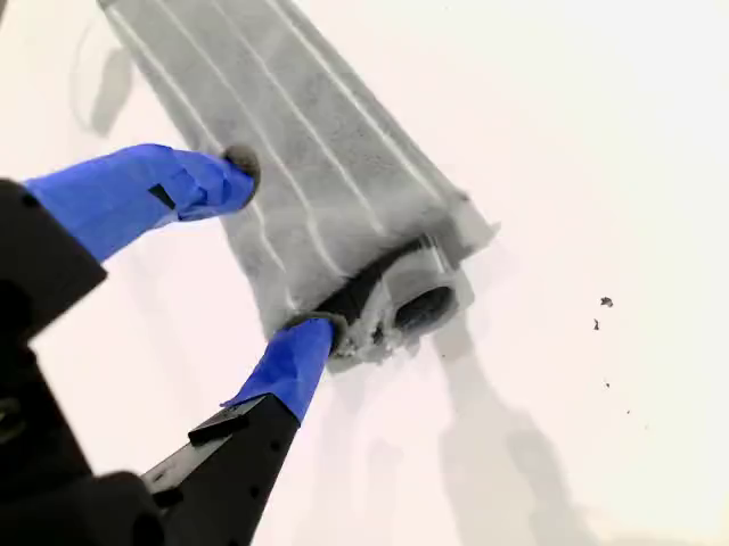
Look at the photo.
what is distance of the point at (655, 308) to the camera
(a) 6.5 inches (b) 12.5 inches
a
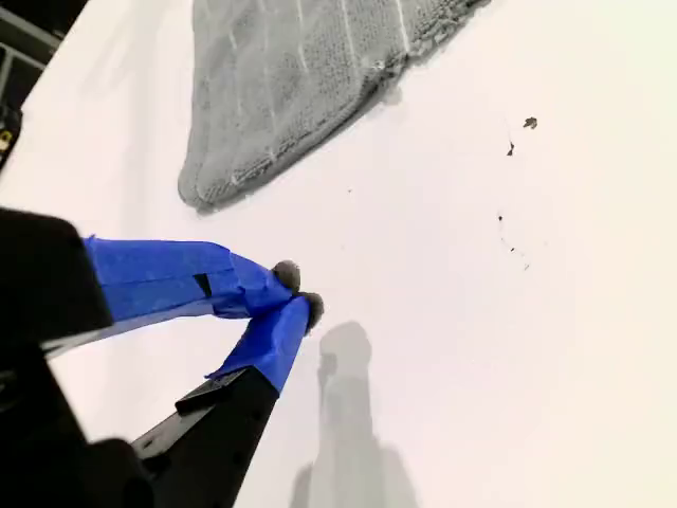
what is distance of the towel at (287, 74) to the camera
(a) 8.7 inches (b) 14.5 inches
a
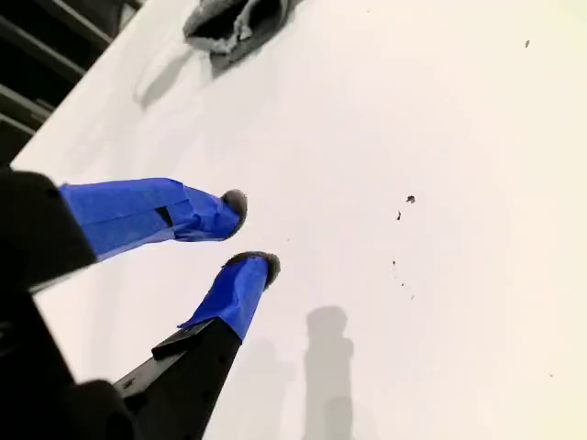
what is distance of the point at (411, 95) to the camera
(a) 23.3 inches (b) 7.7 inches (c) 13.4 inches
b
